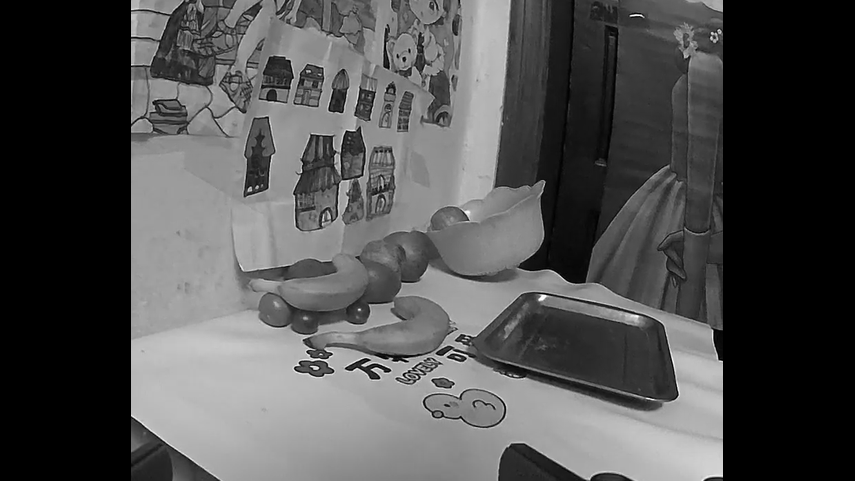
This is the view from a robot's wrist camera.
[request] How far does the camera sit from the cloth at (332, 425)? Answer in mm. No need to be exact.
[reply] approximately 315 mm
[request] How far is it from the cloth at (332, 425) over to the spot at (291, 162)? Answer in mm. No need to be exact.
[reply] approximately 310 mm
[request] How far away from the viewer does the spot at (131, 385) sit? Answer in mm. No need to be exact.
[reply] approximately 301 mm
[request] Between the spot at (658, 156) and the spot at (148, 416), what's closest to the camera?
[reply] the spot at (148, 416)
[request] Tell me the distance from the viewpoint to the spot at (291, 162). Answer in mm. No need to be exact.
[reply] approximately 531 mm
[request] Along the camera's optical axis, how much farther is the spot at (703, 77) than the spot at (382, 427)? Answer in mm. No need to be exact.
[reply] approximately 714 mm
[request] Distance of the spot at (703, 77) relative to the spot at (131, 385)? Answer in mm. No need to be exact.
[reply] approximately 1241 mm
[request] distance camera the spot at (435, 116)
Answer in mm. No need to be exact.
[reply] approximately 840 mm
